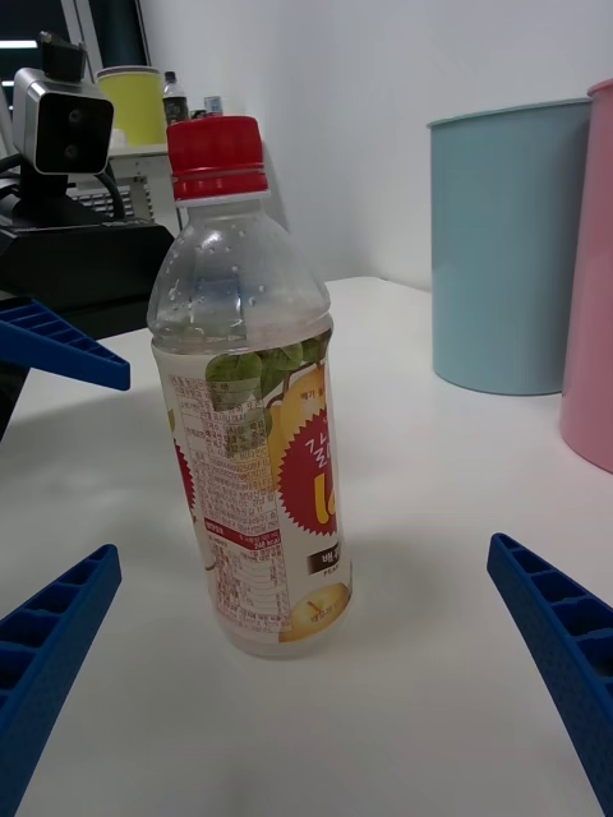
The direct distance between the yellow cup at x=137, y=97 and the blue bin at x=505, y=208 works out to 149.3 centimetres.
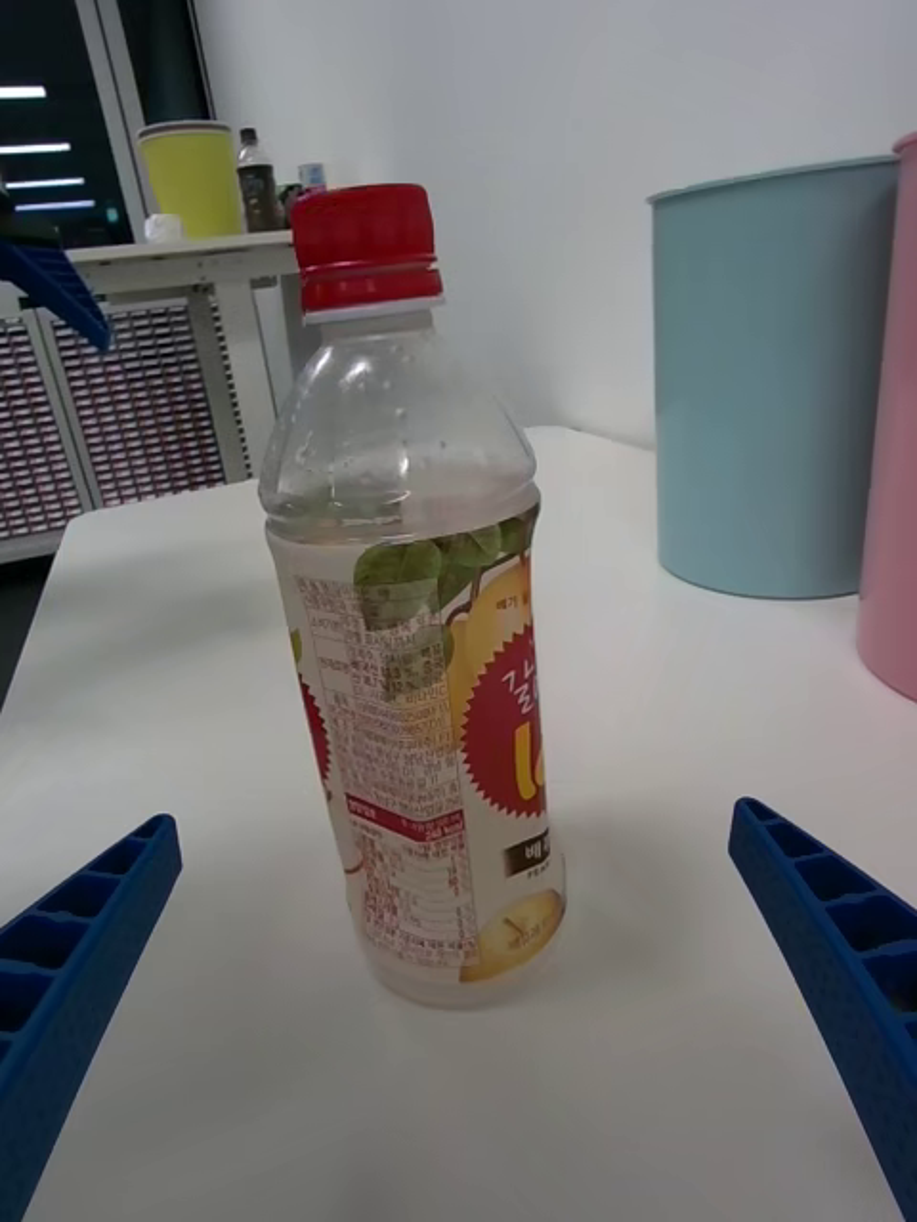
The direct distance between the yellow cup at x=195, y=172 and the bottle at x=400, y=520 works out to 166.4 centimetres.
